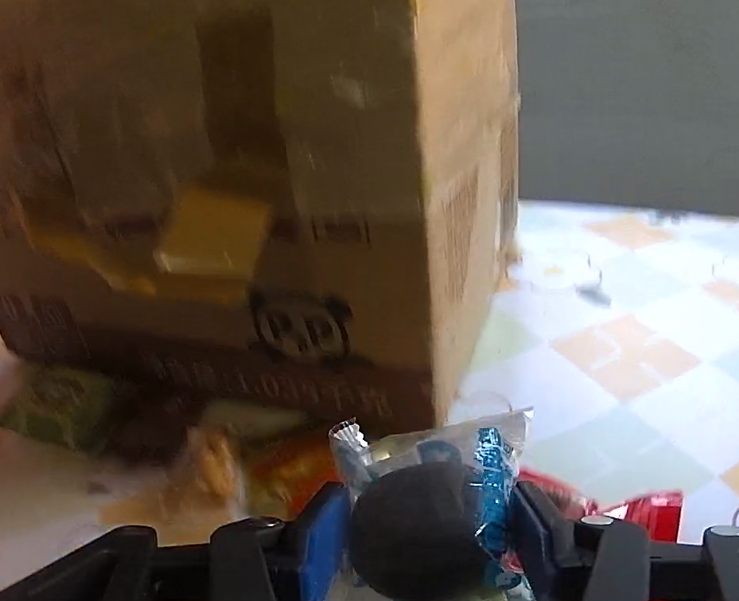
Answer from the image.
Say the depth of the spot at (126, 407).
about 0.28 m

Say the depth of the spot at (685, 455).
about 0.20 m

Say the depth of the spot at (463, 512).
about 0.12 m

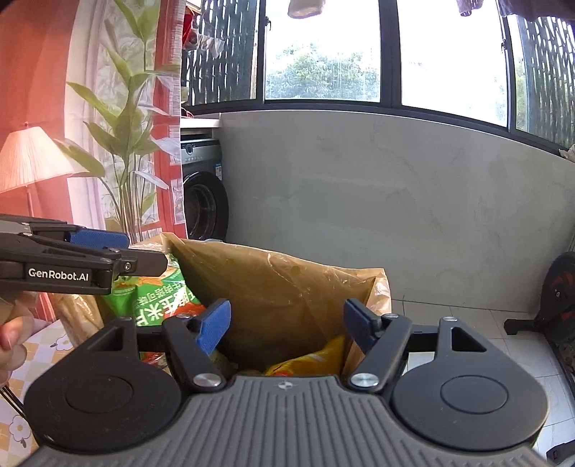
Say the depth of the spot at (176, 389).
about 0.05 m

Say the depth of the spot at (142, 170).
about 0.65 m

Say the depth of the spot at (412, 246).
about 1.29 m

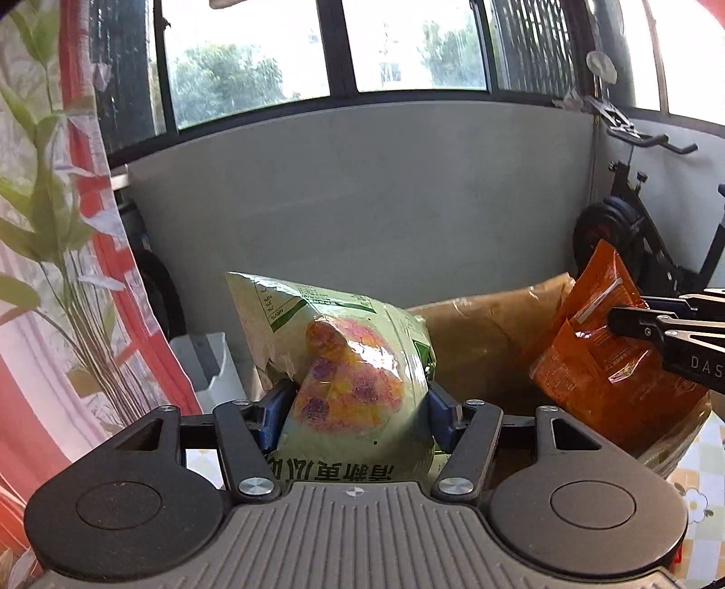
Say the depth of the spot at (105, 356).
about 0.45 m

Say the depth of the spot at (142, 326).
about 0.58 m

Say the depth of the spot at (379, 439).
about 0.11 m

